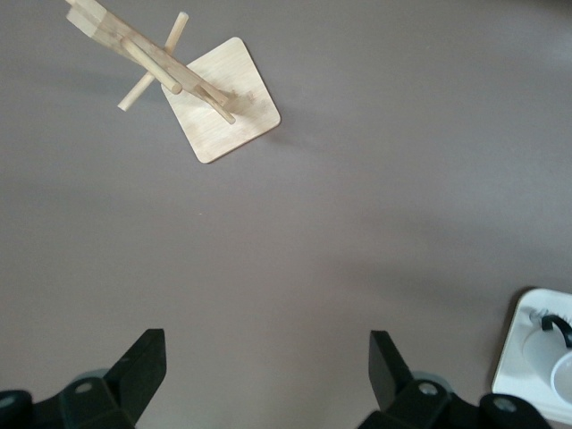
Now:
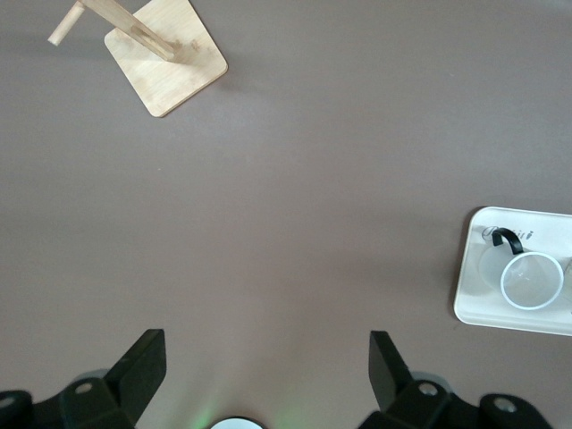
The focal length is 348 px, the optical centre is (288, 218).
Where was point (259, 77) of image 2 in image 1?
[311, 133]
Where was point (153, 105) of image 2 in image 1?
[202, 151]
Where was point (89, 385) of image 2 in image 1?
on the gripper
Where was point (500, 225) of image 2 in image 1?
[550, 309]
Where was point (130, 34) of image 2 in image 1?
[191, 92]
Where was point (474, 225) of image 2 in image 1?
[522, 305]
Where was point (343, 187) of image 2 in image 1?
[386, 251]
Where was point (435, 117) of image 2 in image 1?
[490, 190]
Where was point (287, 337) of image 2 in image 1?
[312, 396]
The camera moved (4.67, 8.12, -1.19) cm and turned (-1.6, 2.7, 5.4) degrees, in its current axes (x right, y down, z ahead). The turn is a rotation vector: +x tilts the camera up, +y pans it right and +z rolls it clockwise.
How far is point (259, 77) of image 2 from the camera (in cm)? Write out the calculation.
In image 1: (311, 133)
Lens distortion: small
Without the rotation = (311, 133) rotated by (1.6, -2.7, -5.4) degrees = (286, 122)
Parallax in y = 122 - 77 = 45 px
Pixels from centre = 122 - 218 = -96 px
Depth = (focal length * move down - pixels from centre * move ahead) / parallax = (348 * 8.12 - (-96) * (-1.19)) / 45 = (2825.76 - 114.24) / 45 = 2711.52 / 45 = 60.3 cm
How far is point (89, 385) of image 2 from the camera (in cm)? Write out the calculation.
In image 1: it moves with the camera, so can't triangulate
Depth by eye ~ 10.8 cm
